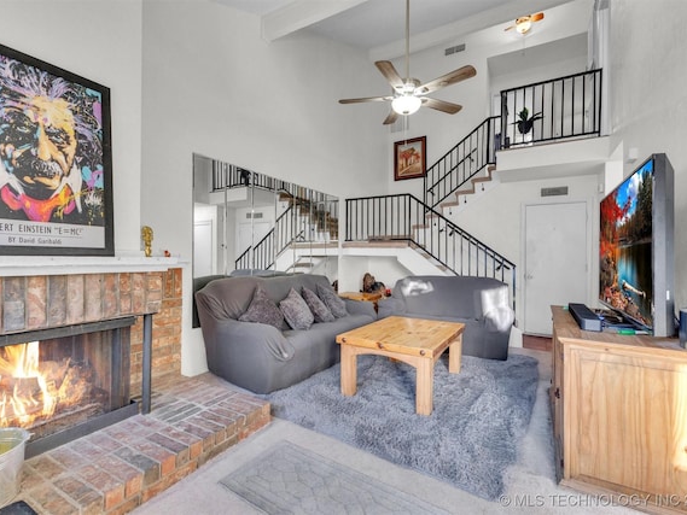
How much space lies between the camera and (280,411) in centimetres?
259

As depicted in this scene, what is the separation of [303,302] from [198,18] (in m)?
3.02

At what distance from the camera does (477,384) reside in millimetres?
3118

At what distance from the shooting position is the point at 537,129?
6.57 m

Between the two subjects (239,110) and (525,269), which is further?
(525,269)

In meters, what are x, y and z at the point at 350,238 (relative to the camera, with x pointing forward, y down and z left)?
(6.22, -0.35, -0.12)

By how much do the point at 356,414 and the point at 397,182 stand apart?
560cm

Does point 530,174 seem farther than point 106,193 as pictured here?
Yes

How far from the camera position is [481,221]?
599 centimetres

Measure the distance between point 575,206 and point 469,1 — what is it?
3377 mm

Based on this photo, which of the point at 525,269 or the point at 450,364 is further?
the point at 525,269

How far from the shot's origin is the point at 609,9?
409 cm

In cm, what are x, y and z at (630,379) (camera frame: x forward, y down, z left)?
(165, 57, -133)

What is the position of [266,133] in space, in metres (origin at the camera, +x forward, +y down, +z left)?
(4.20, -1.51, 0.95)

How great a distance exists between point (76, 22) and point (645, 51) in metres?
4.01

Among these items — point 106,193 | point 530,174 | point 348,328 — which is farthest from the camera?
point 530,174

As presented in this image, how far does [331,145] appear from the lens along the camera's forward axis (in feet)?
18.3

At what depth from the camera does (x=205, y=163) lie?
3.42m

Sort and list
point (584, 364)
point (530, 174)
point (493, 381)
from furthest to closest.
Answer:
point (530, 174), point (493, 381), point (584, 364)

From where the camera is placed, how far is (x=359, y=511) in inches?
65.5

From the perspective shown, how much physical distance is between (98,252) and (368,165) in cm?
536

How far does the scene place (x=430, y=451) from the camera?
206 cm

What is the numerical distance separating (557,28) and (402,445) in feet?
22.4
